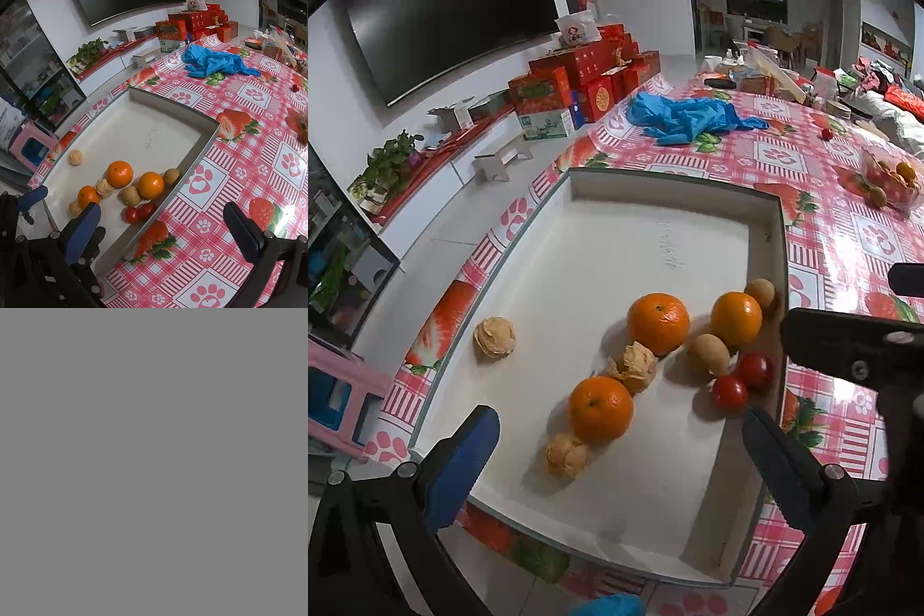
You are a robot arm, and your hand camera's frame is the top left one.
[request] does the crumpled blue cloth at 214,63 sit further than 190 mm away from the lens
Write 1 for yes and 0 for no.
[reply] 1
[request] Where along the depth axis is pixel 98,212, counting from the camera in mm? Use a full sentence.
[reply] From the look of it, pixel 98,212 is 103 mm from the camera.
[request] Length of the straight line joining pixel 239,229 and the crumpled blue cloth at 214,63 in mm? Use a full sentence.
[reply] The distance from pixel 239,229 to the crumpled blue cloth at 214,63 is 361 mm.
[request] Give the depth of pixel 122,188 relative to the camera. (in mm) Use a full sentence.
[reply] The distance between the camera and pixel 122,188 comes out to 213 mm.
[request] Depth reading at pixel 172,158 in mm? Use a full sentence.
[reply] The camera is separated from pixel 172,158 by 219 mm.
